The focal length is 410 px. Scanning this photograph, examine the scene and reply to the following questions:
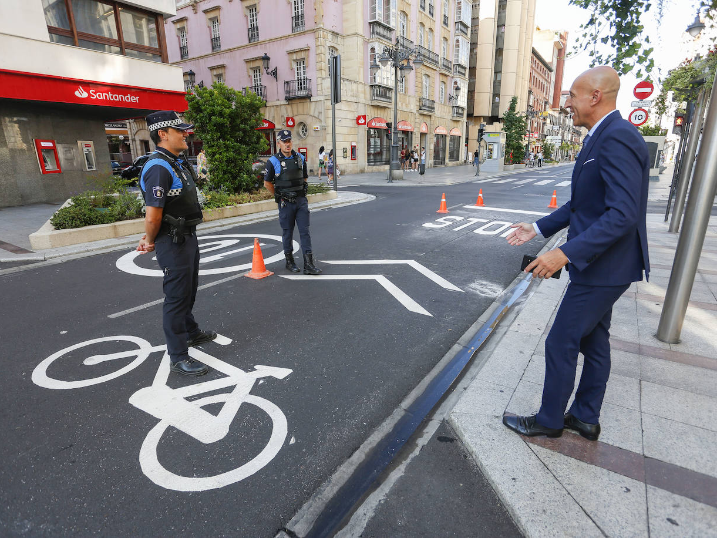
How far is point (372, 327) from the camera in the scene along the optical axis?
461 centimetres

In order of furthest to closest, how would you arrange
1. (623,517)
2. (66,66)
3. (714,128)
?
(66,66) > (714,128) > (623,517)

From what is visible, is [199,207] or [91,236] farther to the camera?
[91,236]

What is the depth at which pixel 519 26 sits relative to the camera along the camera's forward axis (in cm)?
5338

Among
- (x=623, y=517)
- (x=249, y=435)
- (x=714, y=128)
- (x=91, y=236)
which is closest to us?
(x=623, y=517)

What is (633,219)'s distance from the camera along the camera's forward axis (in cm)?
206

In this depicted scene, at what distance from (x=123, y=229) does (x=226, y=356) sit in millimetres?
6902

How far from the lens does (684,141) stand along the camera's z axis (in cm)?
1060

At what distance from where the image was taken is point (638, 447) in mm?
2597

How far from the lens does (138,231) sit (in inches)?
379

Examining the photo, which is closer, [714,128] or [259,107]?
[714,128]

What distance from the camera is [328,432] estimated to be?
9.56 feet

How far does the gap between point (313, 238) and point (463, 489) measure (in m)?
7.16

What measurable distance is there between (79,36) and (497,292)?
1650cm

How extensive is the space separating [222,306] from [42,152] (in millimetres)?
13705

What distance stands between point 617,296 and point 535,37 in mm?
91459

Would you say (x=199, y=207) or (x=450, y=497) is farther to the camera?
(x=199, y=207)

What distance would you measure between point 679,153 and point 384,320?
10.6 metres

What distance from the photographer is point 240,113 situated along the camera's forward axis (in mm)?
11801

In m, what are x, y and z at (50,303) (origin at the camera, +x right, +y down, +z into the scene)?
(-4.01, 0.45, 5.42)

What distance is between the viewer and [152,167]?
3386mm

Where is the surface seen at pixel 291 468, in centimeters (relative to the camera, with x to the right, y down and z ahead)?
(-42, 126, 258)

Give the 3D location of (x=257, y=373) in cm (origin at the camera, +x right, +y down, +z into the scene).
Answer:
(-90, 93, 365)
